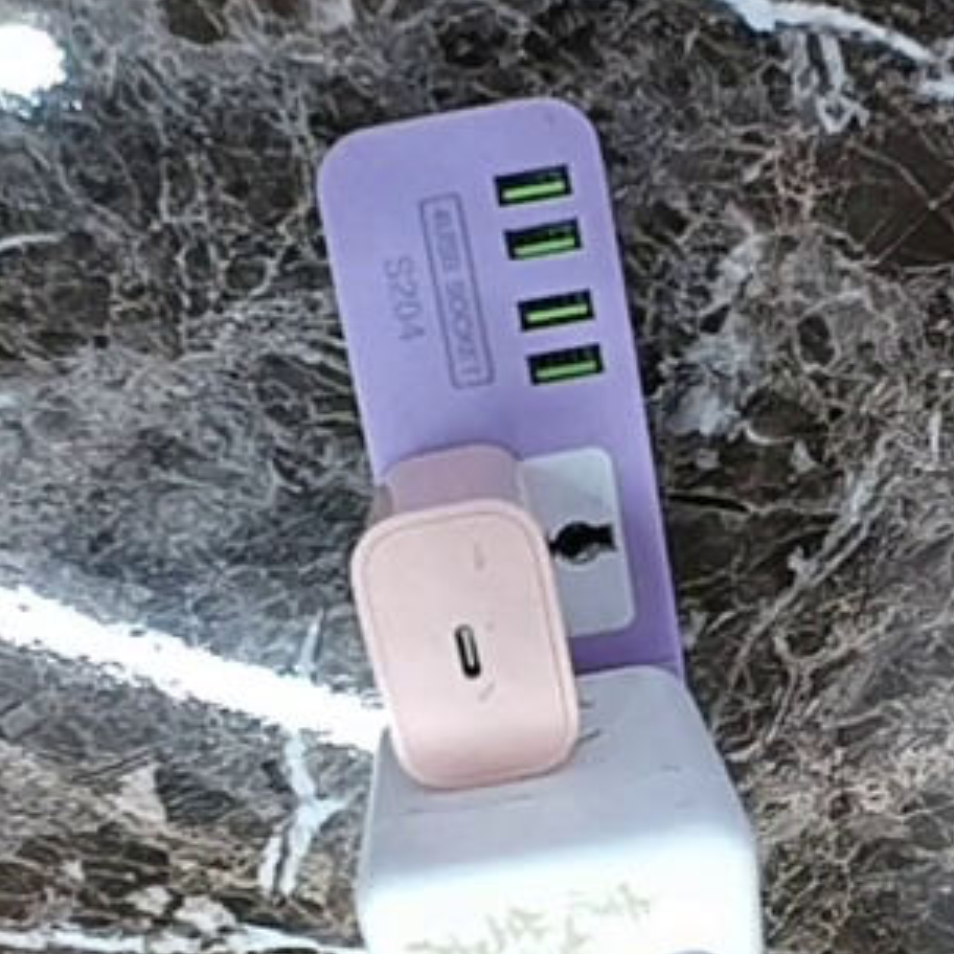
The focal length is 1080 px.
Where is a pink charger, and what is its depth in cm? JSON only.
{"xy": [453, 566], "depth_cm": 14.6}
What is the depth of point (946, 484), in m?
0.225
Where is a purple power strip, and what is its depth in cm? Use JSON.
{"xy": [425, 230], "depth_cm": 17.6}
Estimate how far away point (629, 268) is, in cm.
21.0
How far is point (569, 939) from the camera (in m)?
0.140
